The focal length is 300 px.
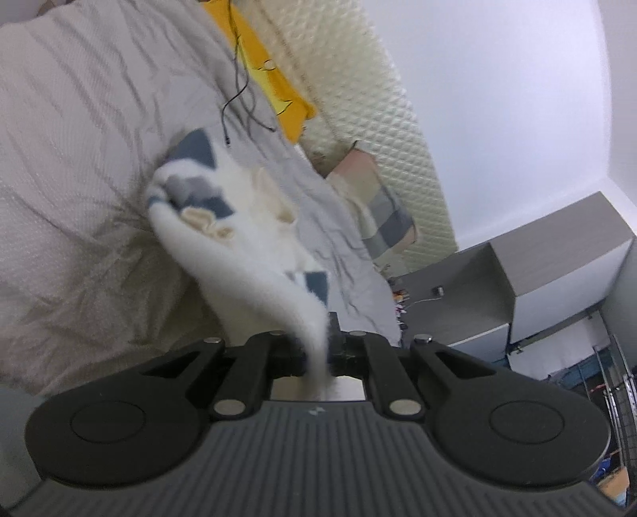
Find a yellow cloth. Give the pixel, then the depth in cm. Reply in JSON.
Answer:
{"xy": [275, 80], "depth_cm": 94.6}

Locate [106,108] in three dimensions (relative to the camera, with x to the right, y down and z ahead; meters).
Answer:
(-0.310, -0.208, 0.317)

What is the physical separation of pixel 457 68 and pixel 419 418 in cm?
149.5

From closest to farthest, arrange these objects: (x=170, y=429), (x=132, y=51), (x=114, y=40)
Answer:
(x=170, y=429) → (x=114, y=40) → (x=132, y=51)

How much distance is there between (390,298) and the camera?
1.519 meters

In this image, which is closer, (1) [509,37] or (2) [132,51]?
(2) [132,51]

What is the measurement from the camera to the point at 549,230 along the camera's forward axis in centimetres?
153.0

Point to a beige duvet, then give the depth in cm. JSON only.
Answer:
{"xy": [71, 158], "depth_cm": 25.6}

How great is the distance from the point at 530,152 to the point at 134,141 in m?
1.881

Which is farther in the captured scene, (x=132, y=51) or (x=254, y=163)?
(x=254, y=163)

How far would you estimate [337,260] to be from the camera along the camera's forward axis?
99.9 centimetres

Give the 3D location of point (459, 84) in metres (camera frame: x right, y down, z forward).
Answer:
(0.680, -0.790, 1.139)

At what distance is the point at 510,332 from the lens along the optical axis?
5.713ft

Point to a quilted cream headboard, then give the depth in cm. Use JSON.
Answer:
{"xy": [358, 99], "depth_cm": 115.8}

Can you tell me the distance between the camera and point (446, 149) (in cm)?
138.2

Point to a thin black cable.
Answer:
[239, 92]

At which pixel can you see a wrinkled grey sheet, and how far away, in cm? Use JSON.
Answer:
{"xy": [330, 222], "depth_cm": 104.7}

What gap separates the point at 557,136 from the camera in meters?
1.249

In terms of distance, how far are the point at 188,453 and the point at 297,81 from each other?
1280mm

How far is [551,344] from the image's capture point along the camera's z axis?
1933 mm

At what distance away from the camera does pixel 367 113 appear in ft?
3.943

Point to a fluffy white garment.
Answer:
(238, 238)

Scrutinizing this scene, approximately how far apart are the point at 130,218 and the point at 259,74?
749mm
